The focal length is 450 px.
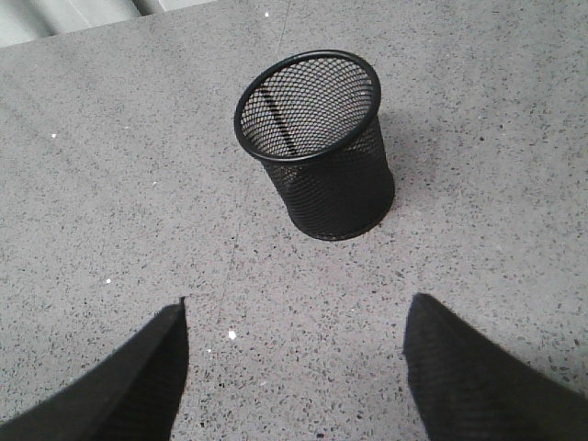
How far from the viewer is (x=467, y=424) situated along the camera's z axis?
80mm

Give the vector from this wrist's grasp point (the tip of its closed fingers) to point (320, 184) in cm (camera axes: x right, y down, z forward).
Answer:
(1.2, -4.7, 14.2)

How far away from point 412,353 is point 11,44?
2.528 feet

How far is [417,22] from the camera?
16.44 inches

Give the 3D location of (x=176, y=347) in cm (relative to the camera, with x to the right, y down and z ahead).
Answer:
(-2.7, 3.0, 10.0)

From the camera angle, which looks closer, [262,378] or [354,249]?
[262,378]

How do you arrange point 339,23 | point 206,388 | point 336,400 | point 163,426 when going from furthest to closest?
point 339,23
point 206,388
point 336,400
point 163,426

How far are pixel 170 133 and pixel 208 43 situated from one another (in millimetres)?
133

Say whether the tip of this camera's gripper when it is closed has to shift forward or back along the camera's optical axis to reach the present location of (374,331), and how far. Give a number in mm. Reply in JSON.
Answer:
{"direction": "forward", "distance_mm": 155}

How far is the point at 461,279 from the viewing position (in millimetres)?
274

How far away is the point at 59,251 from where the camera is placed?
0.391m

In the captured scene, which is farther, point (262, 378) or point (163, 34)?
point (163, 34)

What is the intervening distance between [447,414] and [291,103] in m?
0.249

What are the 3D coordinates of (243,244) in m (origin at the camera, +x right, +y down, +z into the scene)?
(-0.041, 0.025, 0.337)

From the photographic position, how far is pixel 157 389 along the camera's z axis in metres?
0.089

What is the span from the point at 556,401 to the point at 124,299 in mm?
325

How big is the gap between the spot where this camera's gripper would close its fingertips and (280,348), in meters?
0.176

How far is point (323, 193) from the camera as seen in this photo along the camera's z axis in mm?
269

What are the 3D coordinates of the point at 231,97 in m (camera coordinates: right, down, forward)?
(-0.064, -0.110, 0.439)

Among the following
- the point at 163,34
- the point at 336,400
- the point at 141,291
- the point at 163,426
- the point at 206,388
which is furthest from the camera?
the point at 163,34

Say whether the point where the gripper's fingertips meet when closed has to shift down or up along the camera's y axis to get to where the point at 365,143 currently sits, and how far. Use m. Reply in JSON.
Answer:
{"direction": "up", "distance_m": 0.070}

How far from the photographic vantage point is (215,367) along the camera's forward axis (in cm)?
28.9

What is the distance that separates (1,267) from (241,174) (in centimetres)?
23.0

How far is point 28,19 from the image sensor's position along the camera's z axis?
0.641 meters

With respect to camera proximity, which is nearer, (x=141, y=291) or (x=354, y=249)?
(x=354, y=249)

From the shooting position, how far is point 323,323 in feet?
0.933

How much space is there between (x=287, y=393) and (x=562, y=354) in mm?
151
